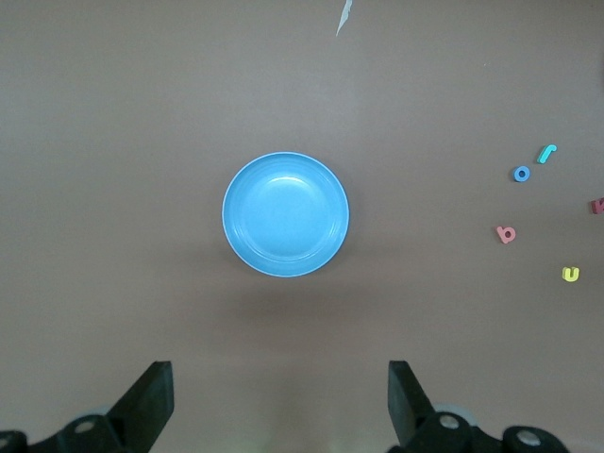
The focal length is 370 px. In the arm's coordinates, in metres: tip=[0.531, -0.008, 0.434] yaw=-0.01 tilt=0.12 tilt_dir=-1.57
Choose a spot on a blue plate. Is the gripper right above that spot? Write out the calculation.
Blue plate: at (286, 203)
Where the gripper would land: (298, 213)
Error right in the picture ≈ -0.018 m
Error up in the picture ≈ 0.017 m
Picture right, in the arm's axes = (cos(yaw), sin(yaw)) = (cos(-0.01), sin(-0.01)) = (1.000, -0.010)
Picture up, in the arm's axes = (-sin(yaw), cos(yaw)) = (0.010, 1.000)
Move = error right × picture right + error up × picture up = -0.018 × (1.000, -0.010) + 0.017 × (0.010, 1.000) = (-0.018, 0.017) m
Target = tip + move = (0.531, -0.008) + (-0.018, 0.017) = (0.513, 0.009) m
Distance to move = √((-0.018)² + 0.017²) = 0.025 m
Lined up (within 0.02 m)? 0.025 ≥ 0.02, so no
